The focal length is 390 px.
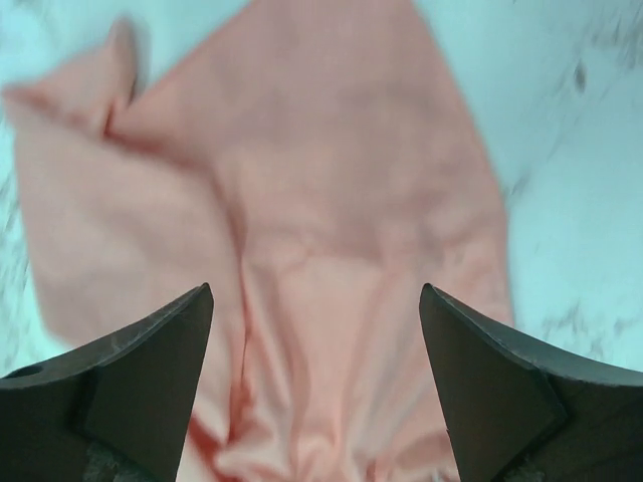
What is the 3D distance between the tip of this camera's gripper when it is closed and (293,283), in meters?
0.12

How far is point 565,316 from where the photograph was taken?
24.8cm

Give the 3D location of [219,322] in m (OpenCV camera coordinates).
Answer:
(-0.073, 0.059, 0.286)

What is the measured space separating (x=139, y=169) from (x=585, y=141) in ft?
0.88

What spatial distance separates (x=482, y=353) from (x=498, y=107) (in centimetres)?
17.0

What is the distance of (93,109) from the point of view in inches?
9.79

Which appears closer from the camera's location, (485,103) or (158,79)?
(485,103)

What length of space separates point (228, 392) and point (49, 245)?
172mm

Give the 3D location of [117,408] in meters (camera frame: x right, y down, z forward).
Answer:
(-0.042, 0.034, 0.080)

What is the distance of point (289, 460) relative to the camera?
31.9 cm

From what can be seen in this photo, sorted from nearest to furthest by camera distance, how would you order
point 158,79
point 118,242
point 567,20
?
point 567,20 → point 158,79 → point 118,242

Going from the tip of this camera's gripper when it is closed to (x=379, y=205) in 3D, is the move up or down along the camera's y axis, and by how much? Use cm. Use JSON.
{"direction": "up", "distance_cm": 4.3}

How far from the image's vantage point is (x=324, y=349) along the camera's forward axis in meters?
0.28

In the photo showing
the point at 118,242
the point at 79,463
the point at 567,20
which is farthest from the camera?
the point at 118,242

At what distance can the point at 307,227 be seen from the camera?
25.3 centimetres

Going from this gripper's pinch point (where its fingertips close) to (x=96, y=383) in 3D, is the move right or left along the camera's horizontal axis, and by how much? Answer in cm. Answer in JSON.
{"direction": "left", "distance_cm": 4.0}

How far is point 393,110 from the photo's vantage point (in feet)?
0.73

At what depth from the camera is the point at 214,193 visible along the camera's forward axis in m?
0.26

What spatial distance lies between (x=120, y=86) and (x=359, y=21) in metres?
0.15

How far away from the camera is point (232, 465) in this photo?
0.30 m

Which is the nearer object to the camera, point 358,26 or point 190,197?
point 358,26

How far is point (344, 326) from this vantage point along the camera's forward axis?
27.3 cm

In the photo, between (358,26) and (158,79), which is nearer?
(358,26)

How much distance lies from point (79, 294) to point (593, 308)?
1.174 feet

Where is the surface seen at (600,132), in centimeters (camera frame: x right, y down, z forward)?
(15.3, -6.0, 21.2)

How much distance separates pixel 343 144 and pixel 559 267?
0.15 metres

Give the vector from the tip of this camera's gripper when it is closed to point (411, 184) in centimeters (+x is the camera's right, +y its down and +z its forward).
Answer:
(5.7, -5.5, 8.6)
